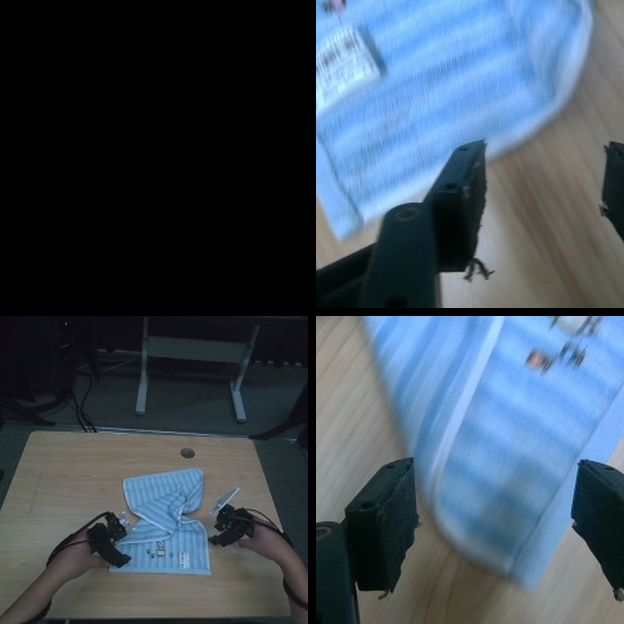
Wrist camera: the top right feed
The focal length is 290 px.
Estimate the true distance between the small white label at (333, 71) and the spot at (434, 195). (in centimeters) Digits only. 11.0
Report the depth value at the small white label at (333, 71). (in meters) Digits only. 0.153
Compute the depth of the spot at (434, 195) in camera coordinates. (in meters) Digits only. 0.073
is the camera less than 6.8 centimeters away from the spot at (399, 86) no
